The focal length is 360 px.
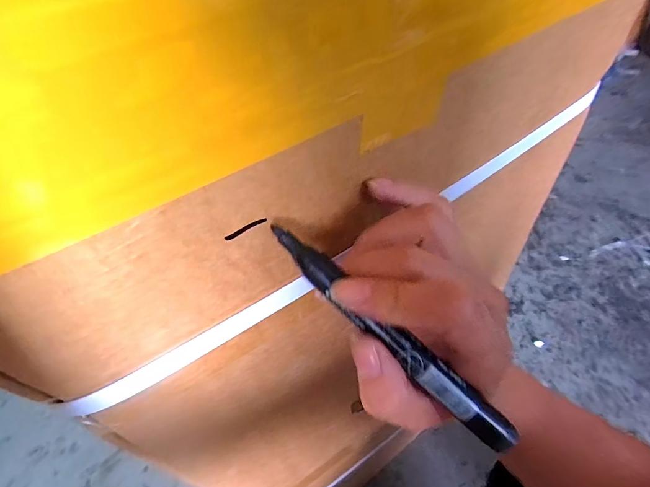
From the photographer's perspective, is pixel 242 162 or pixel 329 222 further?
pixel 329 222

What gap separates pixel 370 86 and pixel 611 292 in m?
1.210

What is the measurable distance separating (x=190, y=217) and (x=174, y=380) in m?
0.105

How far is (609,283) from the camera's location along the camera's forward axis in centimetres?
104.8

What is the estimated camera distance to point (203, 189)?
0.131 m

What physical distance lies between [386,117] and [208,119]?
8.2 centimetres

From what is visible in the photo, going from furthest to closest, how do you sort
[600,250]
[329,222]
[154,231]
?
[600,250] → [329,222] → [154,231]

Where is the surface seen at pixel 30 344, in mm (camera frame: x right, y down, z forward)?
(-106, 36, 129)

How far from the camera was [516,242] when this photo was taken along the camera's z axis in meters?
0.404

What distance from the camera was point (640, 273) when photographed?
1.085 m

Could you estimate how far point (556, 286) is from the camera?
106.1cm

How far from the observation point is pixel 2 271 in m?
0.109

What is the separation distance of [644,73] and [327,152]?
218.6 centimetres

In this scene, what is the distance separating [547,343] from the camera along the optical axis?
0.947 metres

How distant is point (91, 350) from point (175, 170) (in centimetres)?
8.7

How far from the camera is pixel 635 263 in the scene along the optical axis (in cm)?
110.1

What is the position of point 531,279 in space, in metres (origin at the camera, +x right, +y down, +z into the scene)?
(0.612, 0.106, 1.070)

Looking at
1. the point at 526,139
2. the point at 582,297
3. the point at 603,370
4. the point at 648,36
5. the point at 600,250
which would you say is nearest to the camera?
the point at 526,139

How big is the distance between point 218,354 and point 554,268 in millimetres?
1181

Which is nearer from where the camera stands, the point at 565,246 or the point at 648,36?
the point at 565,246

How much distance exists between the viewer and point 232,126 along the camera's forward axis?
0.399 feet

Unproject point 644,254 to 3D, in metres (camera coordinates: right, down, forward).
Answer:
(0.994, 0.034, 1.122)
